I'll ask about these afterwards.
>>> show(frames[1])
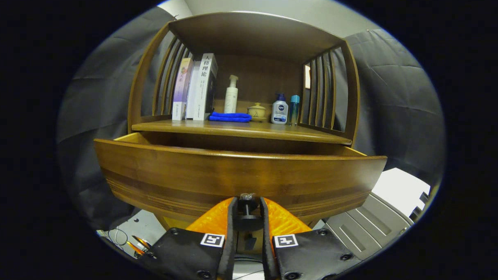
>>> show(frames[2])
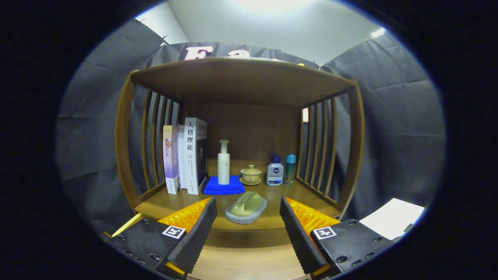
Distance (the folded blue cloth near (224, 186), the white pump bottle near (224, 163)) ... 9cm
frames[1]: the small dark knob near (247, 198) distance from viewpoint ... 13cm
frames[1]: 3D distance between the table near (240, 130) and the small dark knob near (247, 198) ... 15cm
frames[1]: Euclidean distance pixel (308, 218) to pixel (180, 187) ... 19cm
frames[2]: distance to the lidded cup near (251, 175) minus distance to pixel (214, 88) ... 10cm
